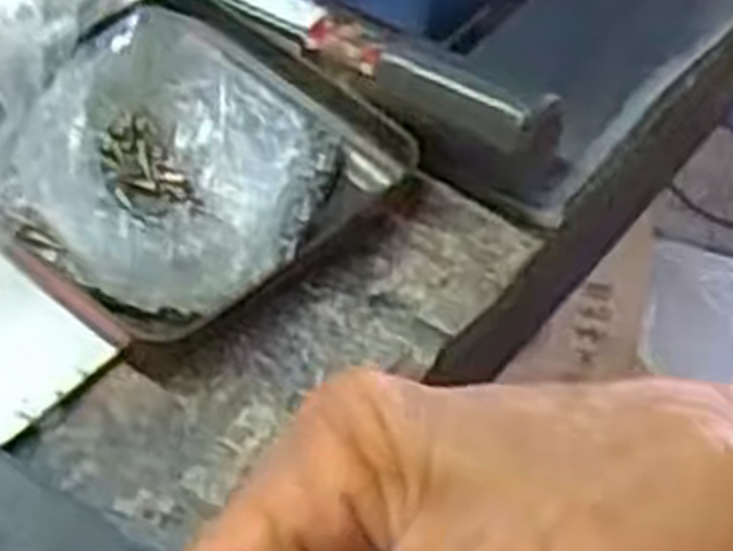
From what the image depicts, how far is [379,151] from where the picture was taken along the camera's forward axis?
0.377 metres

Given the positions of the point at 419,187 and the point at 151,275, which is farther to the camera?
the point at 419,187

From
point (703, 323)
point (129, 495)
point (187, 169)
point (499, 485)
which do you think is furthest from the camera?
point (703, 323)

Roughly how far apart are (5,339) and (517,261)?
0.424ft

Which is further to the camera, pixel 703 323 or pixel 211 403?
pixel 703 323

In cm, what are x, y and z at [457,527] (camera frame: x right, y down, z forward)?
(1.4, 3.8, 21.4)

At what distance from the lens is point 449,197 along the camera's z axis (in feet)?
1.240

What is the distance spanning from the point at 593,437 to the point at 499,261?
0.149 m

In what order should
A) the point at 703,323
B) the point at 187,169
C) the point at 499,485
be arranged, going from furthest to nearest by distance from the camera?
the point at 703,323 → the point at 187,169 → the point at 499,485

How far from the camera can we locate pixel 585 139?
0.387 meters

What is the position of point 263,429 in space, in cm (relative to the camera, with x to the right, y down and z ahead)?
(-2.3, 3.5, 32.1)

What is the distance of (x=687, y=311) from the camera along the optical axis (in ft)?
3.300

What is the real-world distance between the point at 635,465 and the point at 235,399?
0.430 feet

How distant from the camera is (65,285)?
33.4cm

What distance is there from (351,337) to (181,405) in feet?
0.150

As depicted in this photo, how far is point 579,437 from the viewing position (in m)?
0.220

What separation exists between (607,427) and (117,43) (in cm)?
20.0

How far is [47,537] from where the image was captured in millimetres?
282

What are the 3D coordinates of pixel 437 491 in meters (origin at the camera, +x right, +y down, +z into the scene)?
(0.011, 0.034, 0.223)

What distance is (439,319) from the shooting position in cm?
34.9

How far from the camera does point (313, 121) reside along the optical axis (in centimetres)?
38.2

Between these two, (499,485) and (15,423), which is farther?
(15,423)

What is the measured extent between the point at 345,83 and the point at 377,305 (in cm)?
7.0
